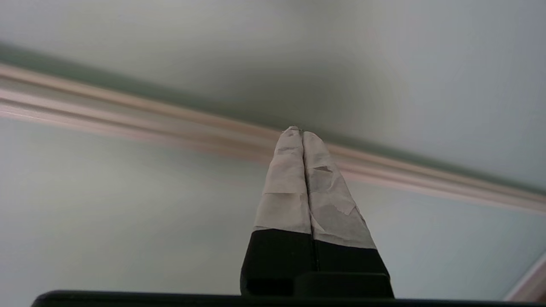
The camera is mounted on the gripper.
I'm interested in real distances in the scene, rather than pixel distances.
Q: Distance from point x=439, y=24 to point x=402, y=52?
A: About 33 mm.
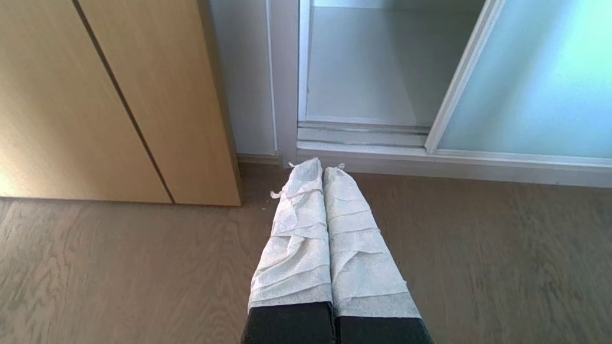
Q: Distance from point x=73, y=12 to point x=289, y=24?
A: About 310 mm.
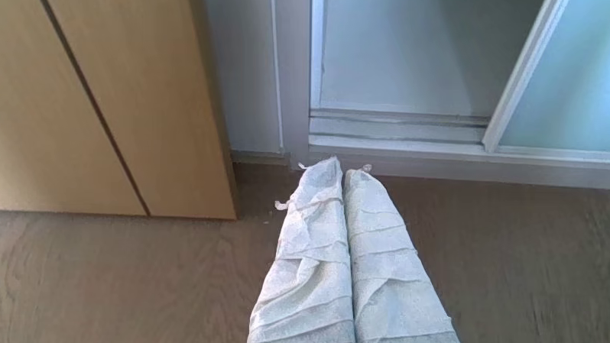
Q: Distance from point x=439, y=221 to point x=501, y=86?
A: About 301 mm.
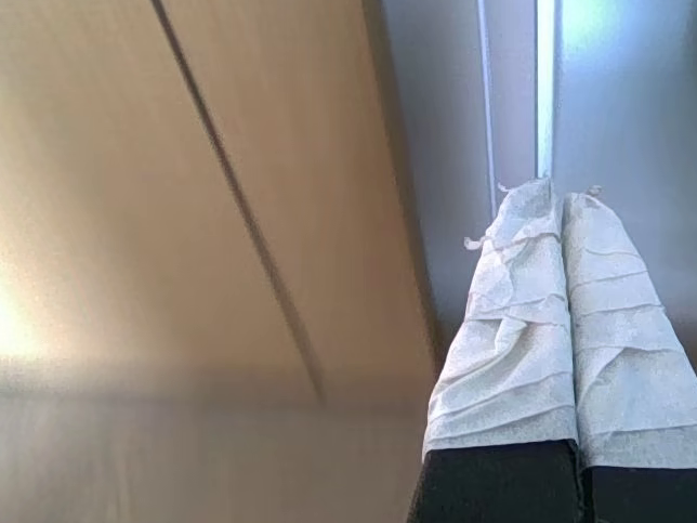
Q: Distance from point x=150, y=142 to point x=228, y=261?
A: About 162 mm.
